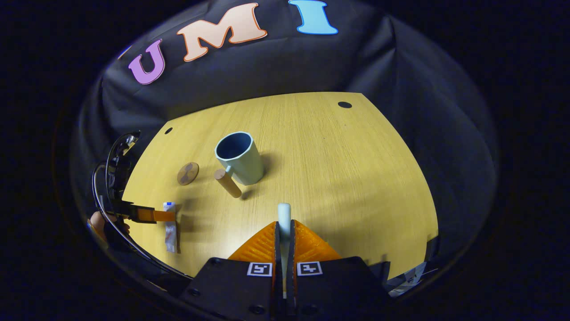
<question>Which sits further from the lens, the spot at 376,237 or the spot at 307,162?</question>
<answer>the spot at 307,162</answer>
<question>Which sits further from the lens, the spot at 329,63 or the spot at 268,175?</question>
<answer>the spot at 329,63</answer>
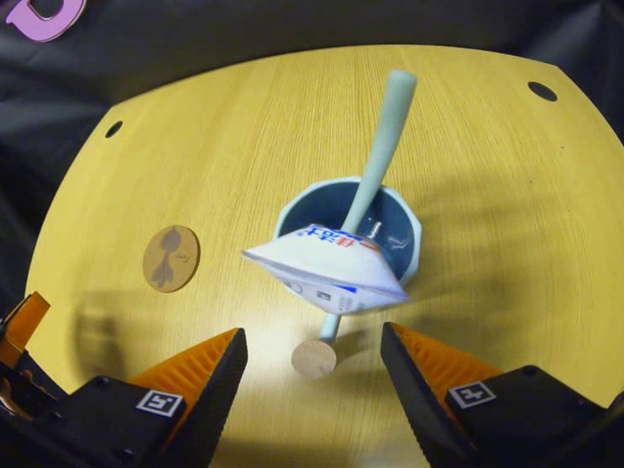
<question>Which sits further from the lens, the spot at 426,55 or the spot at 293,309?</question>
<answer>the spot at 426,55</answer>
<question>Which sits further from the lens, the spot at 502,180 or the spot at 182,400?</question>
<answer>the spot at 502,180</answer>
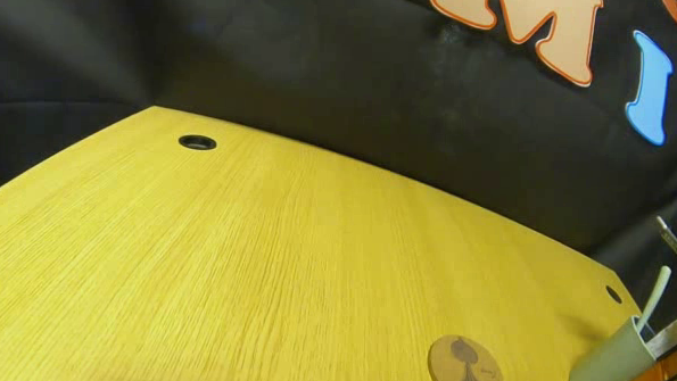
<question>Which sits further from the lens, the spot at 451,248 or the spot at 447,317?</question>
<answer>the spot at 451,248</answer>
